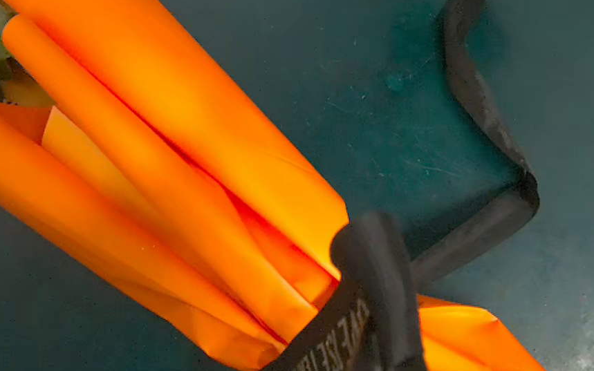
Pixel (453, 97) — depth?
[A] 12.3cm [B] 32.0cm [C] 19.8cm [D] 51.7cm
B
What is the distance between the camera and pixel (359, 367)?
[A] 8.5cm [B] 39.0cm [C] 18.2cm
A
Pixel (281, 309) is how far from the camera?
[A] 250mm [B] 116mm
A
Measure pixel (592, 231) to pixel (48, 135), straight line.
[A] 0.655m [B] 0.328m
B
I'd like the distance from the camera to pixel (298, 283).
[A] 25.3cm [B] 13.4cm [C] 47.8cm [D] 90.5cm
A
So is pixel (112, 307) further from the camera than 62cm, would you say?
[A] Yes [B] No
B
